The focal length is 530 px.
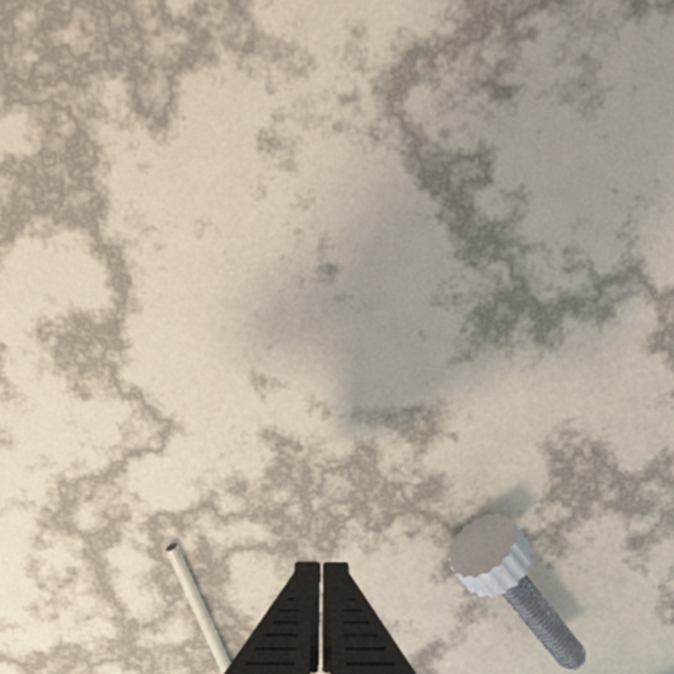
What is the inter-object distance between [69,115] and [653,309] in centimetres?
20.8

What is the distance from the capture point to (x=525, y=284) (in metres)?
0.188

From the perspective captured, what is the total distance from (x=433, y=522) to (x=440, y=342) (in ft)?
0.241

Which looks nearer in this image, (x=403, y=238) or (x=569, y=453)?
(x=403, y=238)

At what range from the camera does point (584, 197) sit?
0.181 metres

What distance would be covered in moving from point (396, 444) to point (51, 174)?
15.2cm

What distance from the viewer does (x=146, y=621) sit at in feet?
0.724

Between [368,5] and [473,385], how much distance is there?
0.131 meters

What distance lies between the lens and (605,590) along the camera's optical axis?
0.723 feet

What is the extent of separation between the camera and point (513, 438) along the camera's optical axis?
7.97 inches

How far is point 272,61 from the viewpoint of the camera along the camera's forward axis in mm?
168

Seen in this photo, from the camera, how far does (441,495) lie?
208 millimetres

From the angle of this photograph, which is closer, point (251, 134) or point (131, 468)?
point (251, 134)

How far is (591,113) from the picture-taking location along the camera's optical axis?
174 millimetres

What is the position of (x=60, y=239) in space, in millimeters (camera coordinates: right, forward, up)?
(-94, 181, 33)

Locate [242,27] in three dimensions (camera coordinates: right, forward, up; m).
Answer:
(-0.029, 0.166, 0.096)

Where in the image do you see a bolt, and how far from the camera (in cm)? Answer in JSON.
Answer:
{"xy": [499, 567], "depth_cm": 18.4}
